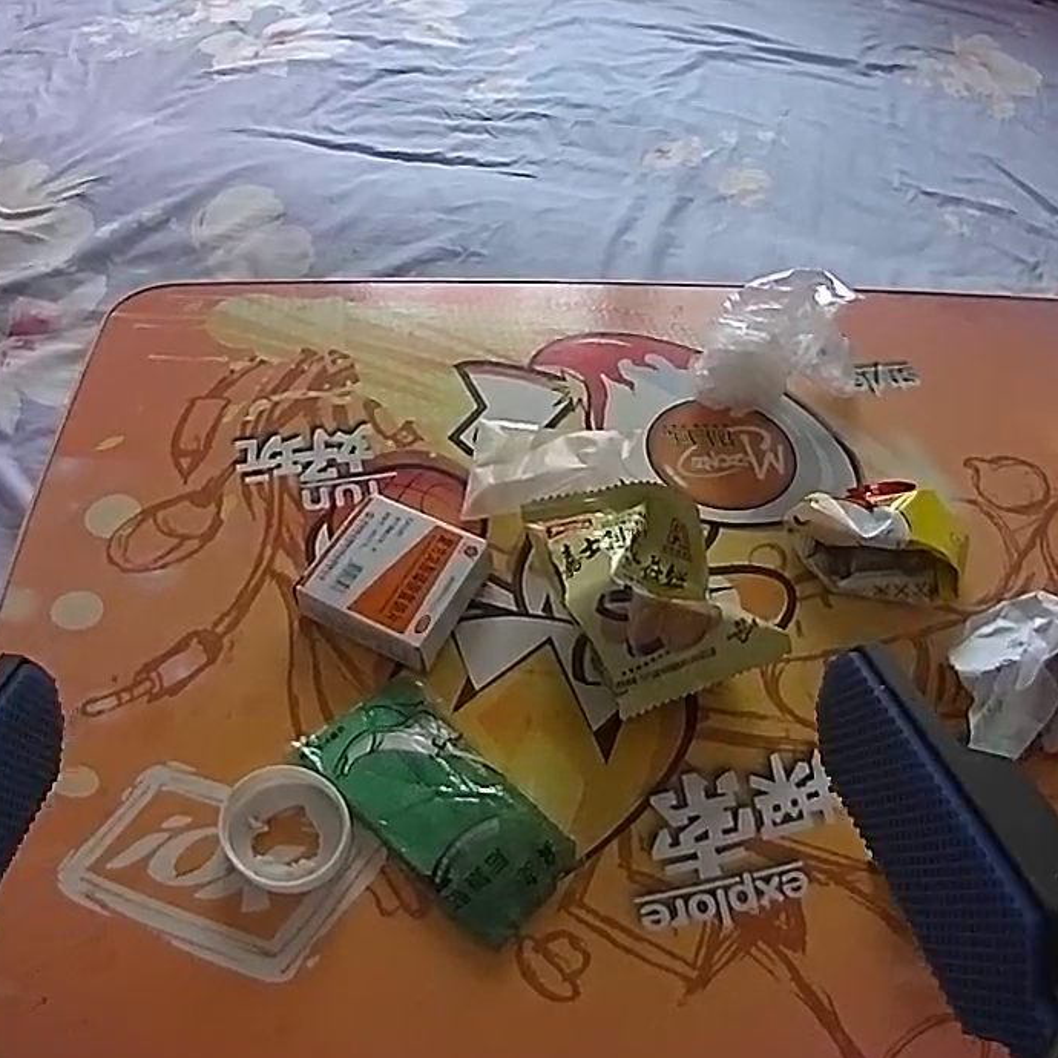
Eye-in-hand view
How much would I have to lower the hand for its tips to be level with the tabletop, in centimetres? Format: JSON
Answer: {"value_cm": 16.5}
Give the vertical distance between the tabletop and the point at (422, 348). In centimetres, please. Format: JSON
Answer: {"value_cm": 0.0}
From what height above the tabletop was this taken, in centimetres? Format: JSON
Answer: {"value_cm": 28.2}
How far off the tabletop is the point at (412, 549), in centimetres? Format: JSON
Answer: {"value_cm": 1.8}
